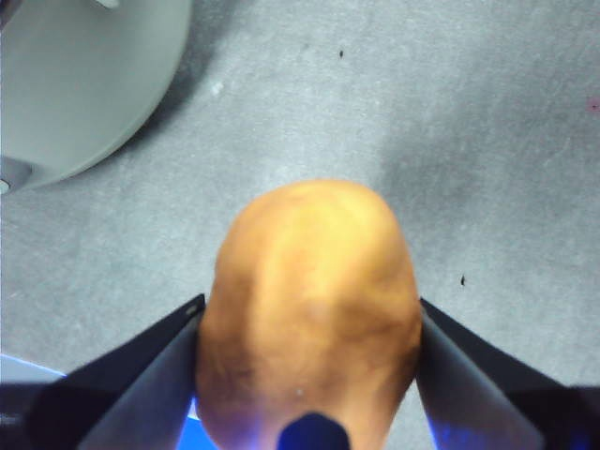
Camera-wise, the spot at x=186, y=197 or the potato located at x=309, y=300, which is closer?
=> The potato located at x=309, y=300
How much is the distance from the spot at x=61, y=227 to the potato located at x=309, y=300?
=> Around 27.2 centimetres
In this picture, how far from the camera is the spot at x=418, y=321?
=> Around 11.0 centimetres
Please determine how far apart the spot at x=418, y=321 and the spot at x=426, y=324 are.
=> Around 0.3 centimetres
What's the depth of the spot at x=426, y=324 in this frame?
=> Around 11.1 centimetres
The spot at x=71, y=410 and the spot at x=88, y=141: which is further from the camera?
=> The spot at x=88, y=141
